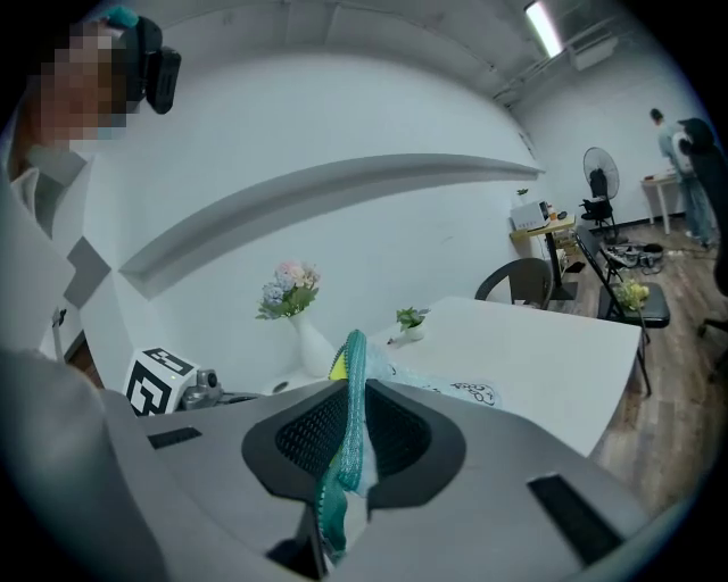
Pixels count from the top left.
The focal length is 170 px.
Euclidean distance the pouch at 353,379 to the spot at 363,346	2.7 cm
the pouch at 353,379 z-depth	11.0 cm
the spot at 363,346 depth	12.9 cm
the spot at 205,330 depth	57.4 cm
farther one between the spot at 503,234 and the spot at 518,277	the spot at 503,234
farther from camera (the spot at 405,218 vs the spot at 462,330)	the spot at 405,218
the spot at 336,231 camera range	76.5 cm
